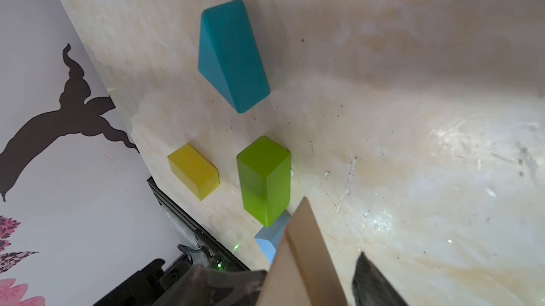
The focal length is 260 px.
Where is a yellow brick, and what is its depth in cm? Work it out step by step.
Location: (193, 170)
Endpoints: (175, 151), (214, 190)
Span in the image = √((214 − 175)² + (190 − 151)²) = 55 px
Real span ≈ 6.6 cm
Distance from the camera = focal length × real span ÷ span in the image = 260 × 6.6 ÷ 55 = 31.2 cm
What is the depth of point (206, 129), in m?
0.277
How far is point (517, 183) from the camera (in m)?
0.105
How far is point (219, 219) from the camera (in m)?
0.405
